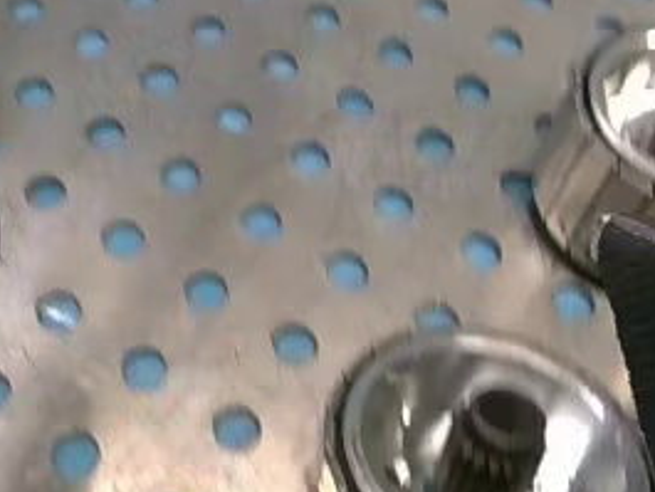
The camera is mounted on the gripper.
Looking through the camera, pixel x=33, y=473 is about 5 in away.
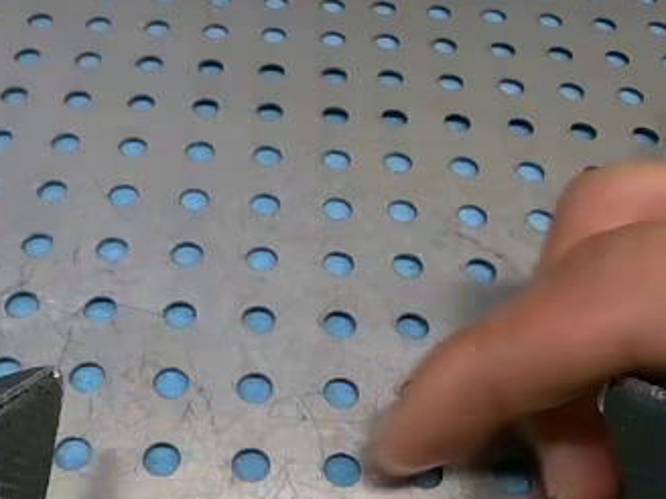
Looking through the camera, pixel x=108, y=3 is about 9 in away.
